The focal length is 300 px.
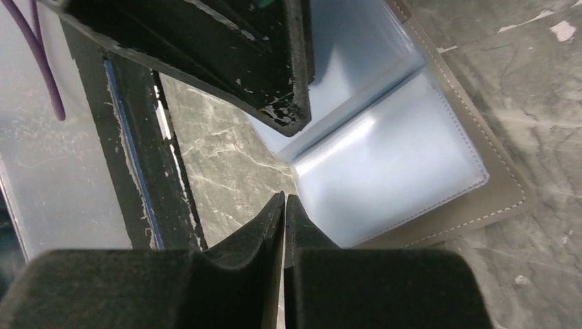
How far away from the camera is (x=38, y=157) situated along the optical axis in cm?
43.7

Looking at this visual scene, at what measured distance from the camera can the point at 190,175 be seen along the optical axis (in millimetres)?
259

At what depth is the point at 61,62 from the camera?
0.34 m

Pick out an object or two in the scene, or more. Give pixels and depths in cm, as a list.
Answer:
- sleeves (391, 172): 13.6 cm

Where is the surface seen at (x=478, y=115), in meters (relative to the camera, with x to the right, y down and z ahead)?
(0.079, -0.021, 0.128)

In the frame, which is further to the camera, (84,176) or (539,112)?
(84,176)

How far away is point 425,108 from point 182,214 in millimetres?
230

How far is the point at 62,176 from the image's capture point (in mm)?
402

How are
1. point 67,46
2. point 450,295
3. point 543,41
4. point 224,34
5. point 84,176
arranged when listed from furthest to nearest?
point 84,176
point 67,46
point 543,41
point 224,34
point 450,295

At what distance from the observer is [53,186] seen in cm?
42.5

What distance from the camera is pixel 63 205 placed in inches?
16.53

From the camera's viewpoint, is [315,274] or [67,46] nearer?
[315,274]

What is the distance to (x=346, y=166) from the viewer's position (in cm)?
15.6

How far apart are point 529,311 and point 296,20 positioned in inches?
6.65

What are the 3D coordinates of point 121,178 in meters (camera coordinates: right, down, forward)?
(-0.186, 0.016, 0.314)

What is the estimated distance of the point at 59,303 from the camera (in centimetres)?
3.0

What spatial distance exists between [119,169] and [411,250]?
34.4 centimetres

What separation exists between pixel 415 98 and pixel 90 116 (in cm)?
34.0
